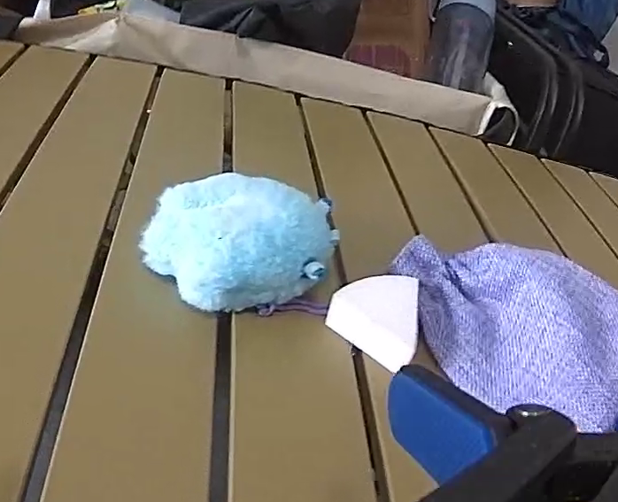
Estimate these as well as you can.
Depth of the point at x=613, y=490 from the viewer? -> 2.9 in
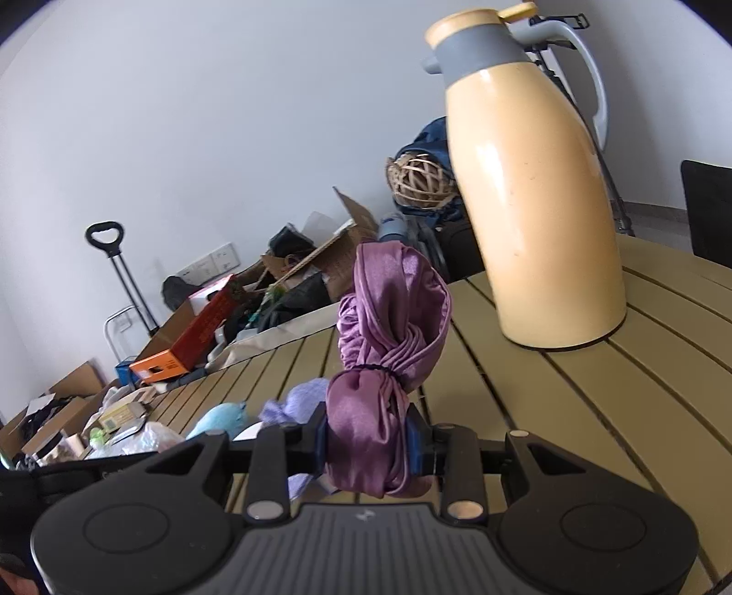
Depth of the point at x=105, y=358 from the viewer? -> 49.0 in
